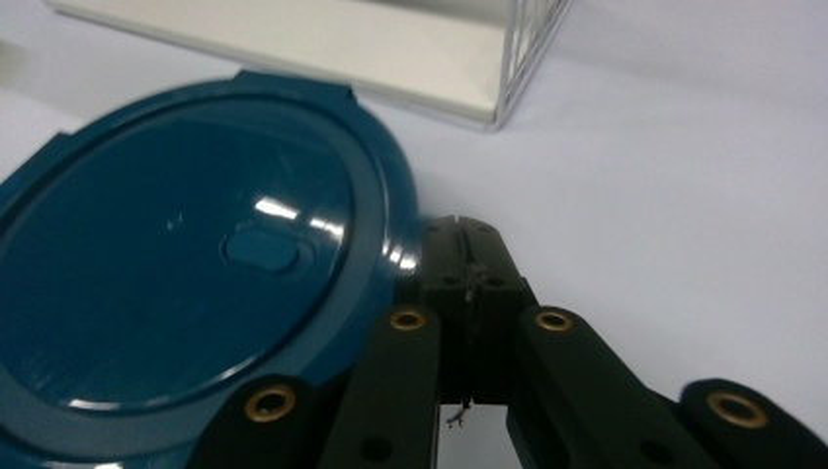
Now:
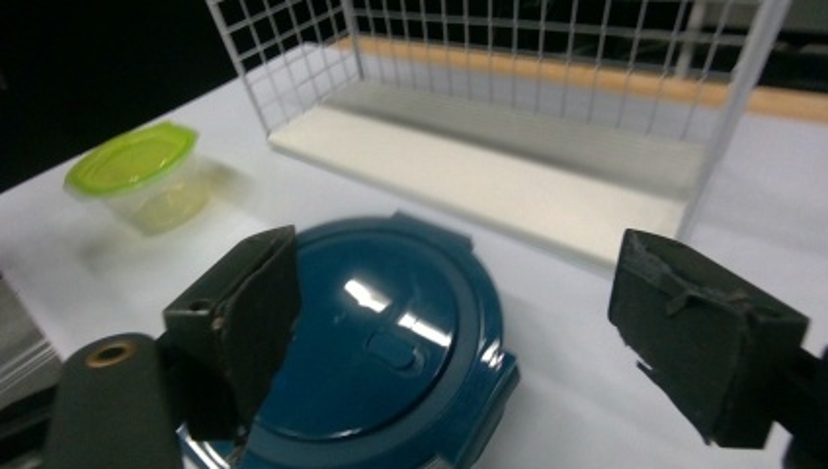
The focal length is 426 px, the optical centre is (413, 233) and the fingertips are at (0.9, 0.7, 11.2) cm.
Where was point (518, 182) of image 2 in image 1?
[358, 27]
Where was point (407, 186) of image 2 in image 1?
[235, 45]
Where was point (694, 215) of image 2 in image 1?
[543, 48]
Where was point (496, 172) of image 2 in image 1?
[336, 19]
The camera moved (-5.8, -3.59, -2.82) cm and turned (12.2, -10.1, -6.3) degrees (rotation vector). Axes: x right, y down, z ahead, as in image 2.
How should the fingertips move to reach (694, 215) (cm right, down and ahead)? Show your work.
Same point in image 1: (543, 48)
Lens distortion: small
Without the rotation = (543, 48) rotated by (-12.2, 10.1, 6.3) degrees = (634, 158)
Shift in x = 634 − 694 = -60 px
Pixels from centre = 634 − 413 = 221 px
Depth = (focal length × move right − pixels from centre × move ahead) ÷ shift = (426 × (-5.8) − 221 × (-2.82)) ÷ (-60) = (-2470.8 − (-623.22)) ÷ (-60) = -1847.58 ÷ (-60) = 30.8 cm
Right of the camera ≈ 20.5 cm
Down from the camera ≈ -1.3 cm
From the fingertips = (right, down, depth) − fingertips = (20.5, -1.3, 30.8) − (0.9, 0.7, 11.2) = (19.6, -2.0, 19.6) cm
Would the fingertips close on that exact spot? no
